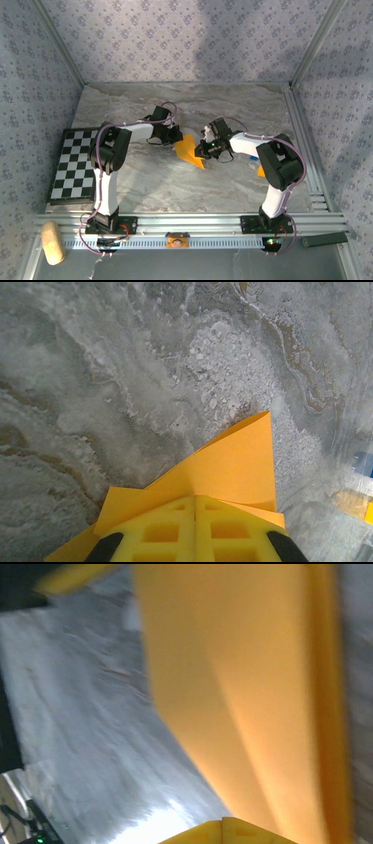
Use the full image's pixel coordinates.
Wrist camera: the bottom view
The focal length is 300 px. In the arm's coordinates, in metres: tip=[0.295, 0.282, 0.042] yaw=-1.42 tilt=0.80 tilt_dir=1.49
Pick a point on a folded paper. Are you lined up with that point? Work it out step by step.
Folded paper: at (225, 674)
Spot straight below the gripper: (273, 800)
Offset right in the picture: about -0.023 m
Offset up in the picture: about 0.045 m
Picture right, in the arm's axes = (cos(yaw), sin(yaw)) = (cos(-1.42), sin(-1.42)) = (0.150, -0.989)
Picture up, in the arm's axes = (-sin(yaw), cos(yaw)) = (0.989, 0.150)
Move = offset right * picture right + offset up * picture up = -0.023 * (0.150, -0.989) + 0.045 * (0.989, 0.150) = (0.041, 0.029) m
Goal = tip + move = (0.295, 0.282) + (0.041, 0.029) = (0.336, 0.311) m
Length of the move = sqrt(0.041^2 + 0.029^2) = 0.050 m
Lined up (within 0.02 m)? 0.050 >= 0.02, so no
